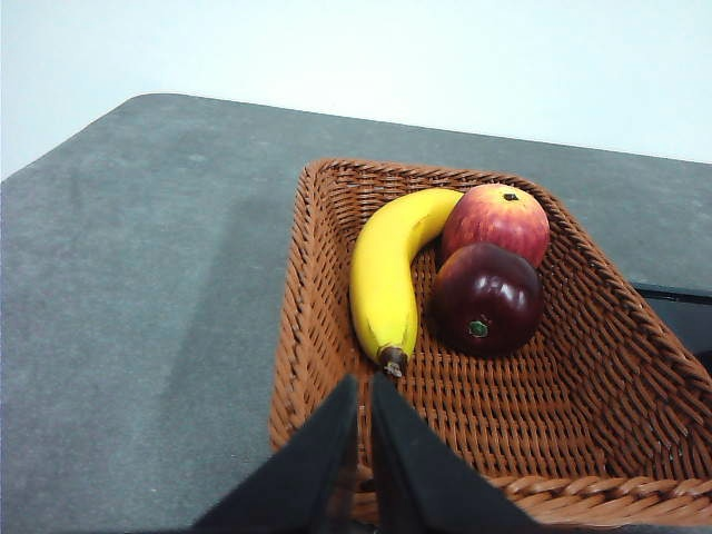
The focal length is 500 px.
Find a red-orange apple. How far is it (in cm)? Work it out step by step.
Position in the image: (497, 214)
Edge pixels: (446, 221), (548, 226)
Span in pixels = sqrt((548 - 446)**2 + (226 - 221)**2) = 102 px
Actual span ~ 6.7 cm
Distance from the camera = focal length * actual span / span in pixels = 500 * 6.7 / 102 = 32.8 cm
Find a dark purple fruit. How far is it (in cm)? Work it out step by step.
Position in the image: (487, 294)
Edge pixels: (436, 280), (538, 323)
Span in pixels = sqrt((538 - 436)**2 + (323 - 280)**2) = 111 px
Actual span ~ 6.1 cm
Distance from the camera = focal length * actual span / span in pixels = 500 * 6.1 / 111 = 27.5 cm
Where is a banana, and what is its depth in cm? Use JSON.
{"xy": [382, 294], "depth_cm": 27.5}
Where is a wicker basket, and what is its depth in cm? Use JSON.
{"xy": [590, 423], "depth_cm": 26.6}
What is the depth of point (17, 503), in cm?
20.2
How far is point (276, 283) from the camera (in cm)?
35.3
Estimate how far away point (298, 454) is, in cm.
8.5
